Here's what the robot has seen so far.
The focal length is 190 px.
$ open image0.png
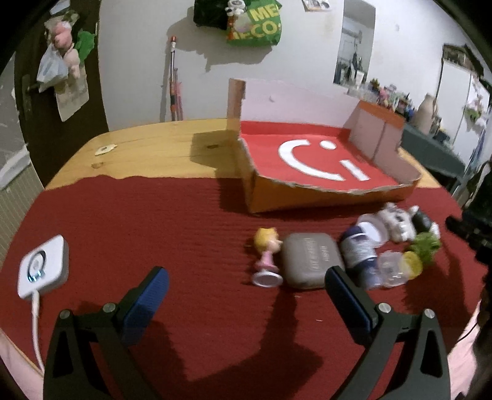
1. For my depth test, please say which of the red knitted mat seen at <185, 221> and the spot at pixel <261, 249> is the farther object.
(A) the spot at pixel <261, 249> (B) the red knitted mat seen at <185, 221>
(B) the red knitted mat seen at <185, 221>
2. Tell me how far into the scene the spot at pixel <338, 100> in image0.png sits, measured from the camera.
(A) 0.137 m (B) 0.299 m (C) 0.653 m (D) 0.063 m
(B) 0.299 m
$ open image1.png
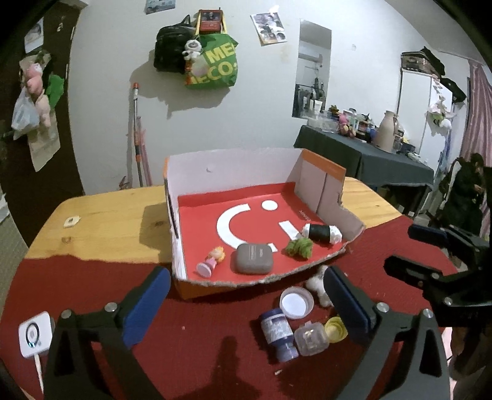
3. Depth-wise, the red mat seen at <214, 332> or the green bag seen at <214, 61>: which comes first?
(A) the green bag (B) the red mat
(B) the red mat
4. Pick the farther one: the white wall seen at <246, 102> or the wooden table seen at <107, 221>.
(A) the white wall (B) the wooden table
(A) the white wall
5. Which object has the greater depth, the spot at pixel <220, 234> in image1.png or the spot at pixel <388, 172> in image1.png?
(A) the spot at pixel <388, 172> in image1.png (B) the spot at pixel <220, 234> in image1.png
(A) the spot at pixel <388, 172> in image1.png
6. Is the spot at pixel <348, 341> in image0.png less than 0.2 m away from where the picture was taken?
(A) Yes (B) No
(A) Yes
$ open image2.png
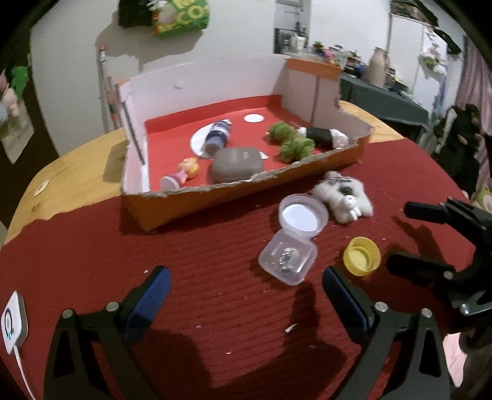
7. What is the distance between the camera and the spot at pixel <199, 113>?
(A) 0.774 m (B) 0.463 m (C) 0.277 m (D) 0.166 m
(C) 0.277 m
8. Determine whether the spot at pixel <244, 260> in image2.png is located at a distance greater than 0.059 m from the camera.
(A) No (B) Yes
(B) Yes
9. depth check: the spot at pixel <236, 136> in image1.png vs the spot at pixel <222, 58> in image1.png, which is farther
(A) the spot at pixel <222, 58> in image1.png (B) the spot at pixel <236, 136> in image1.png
(B) the spot at pixel <236, 136> in image1.png
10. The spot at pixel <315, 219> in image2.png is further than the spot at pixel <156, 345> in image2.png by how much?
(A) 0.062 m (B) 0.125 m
(A) 0.062 m
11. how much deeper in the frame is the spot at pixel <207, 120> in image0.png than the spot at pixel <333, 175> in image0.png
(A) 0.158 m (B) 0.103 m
(A) 0.158 m
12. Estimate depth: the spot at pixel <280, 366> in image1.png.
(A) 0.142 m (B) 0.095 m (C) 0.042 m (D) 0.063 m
(A) 0.142 m
